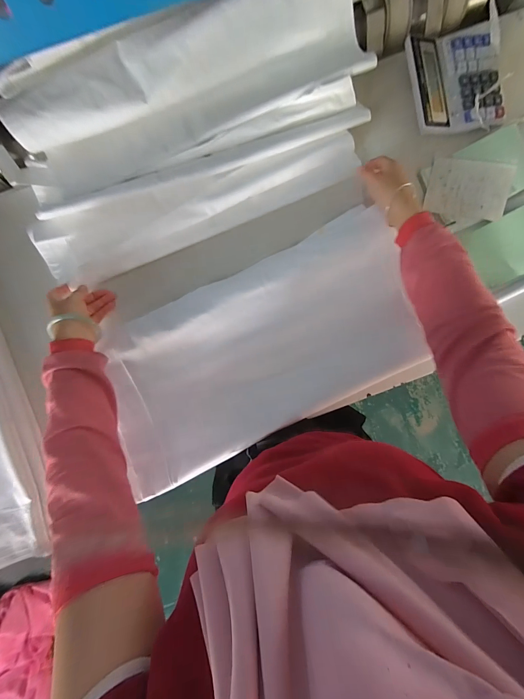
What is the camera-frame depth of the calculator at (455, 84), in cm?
48.6
